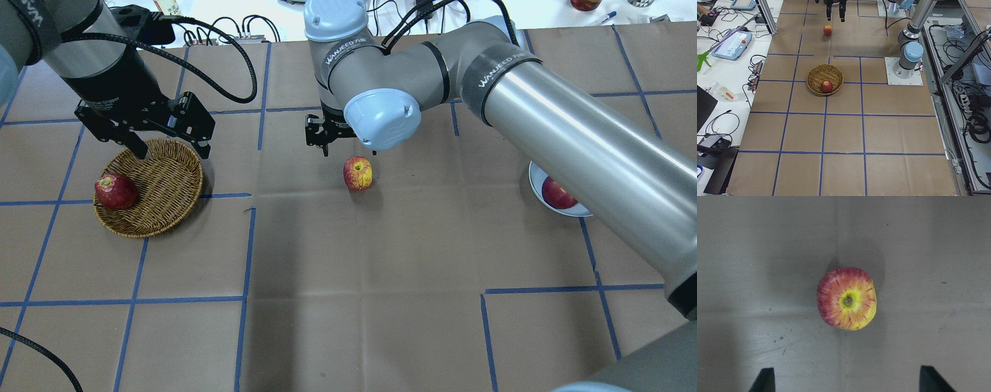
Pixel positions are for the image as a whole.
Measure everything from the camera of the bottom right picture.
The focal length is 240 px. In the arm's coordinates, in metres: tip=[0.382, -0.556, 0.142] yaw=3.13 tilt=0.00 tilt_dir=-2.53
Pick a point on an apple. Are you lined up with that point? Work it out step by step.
Apple: pixel (847, 298)
Where the gripper would land: (837, 322)
Offset right in the picture ≈ 0.008 m
Offset up in the picture ≈ 0.039 m
Picture right, in the arm's axes = (cos(yaw), sin(yaw)) = (cos(3.13), sin(3.13)) = (-1.000, 0.012)
Picture up, in the arm's axes = (-sin(yaw), cos(yaw)) = (-0.012, -1.000)
Move = offset right * picture right + offset up * picture up = 0.008 * (-1.000, 0.012) + 0.039 * (-0.012, -1.000) = (-0.008, -0.039) m
New position = tip + move = (0.382, -0.556) + (-0.008, -0.039) = (0.374, -0.595) m
Distance to move = sqrt((-0.008)^2 + (-0.039)^2) = 0.040 m
Lined up (within 0.02 m)? 0.040 >= 0.02, so no
